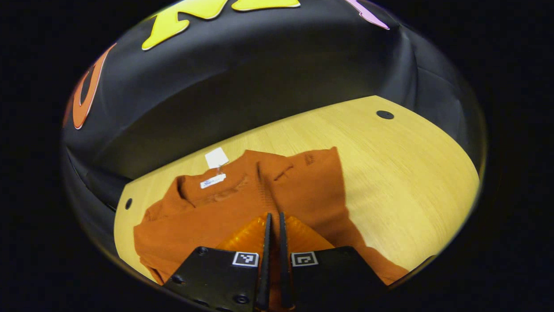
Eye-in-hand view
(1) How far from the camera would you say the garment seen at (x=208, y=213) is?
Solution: Somewhere near 186 millimetres.
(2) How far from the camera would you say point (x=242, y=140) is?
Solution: Somewhere near 346 millimetres.
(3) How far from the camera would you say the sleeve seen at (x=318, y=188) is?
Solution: Somewhere near 188 millimetres.
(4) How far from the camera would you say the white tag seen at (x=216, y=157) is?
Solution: Somewhere near 317 millimetres.
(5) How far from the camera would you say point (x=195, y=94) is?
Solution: Somewhere near 243 millimetres.
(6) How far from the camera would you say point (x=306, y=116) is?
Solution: Somewhere near 364 millimetres.
